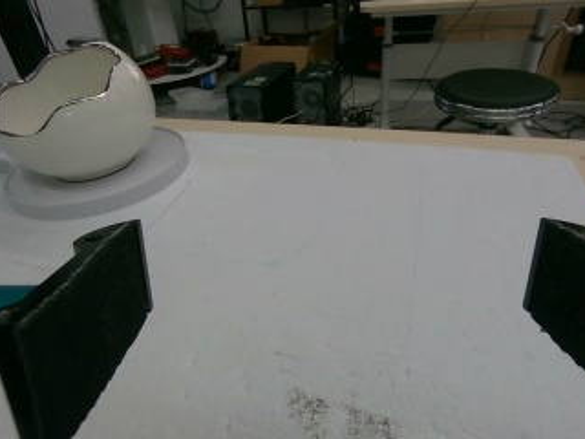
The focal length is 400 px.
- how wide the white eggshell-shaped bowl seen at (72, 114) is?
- Somewhere near 4.9 inches.
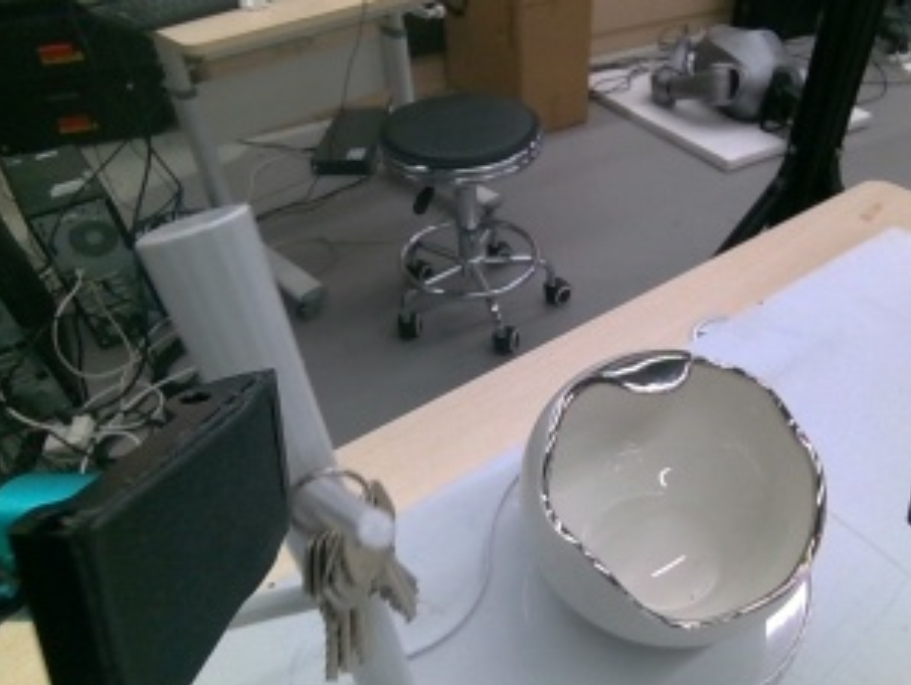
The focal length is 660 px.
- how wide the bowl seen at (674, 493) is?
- Somewhere near 5.1 inches.
